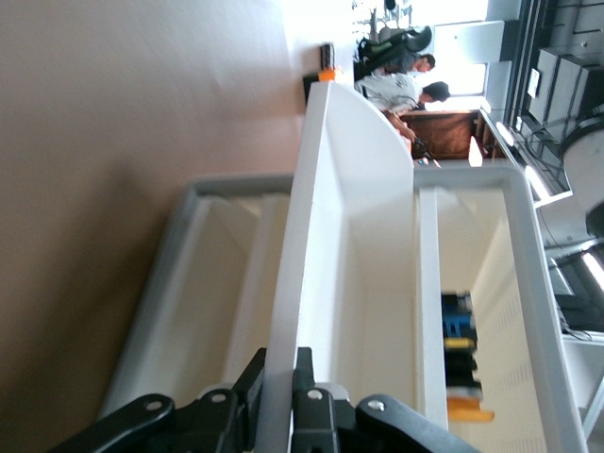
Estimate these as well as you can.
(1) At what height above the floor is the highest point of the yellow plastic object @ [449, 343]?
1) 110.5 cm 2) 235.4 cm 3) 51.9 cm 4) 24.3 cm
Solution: 4) 24.3 cm
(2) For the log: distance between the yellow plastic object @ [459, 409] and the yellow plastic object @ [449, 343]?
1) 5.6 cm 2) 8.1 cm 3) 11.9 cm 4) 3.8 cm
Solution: 4) 3.8 cm
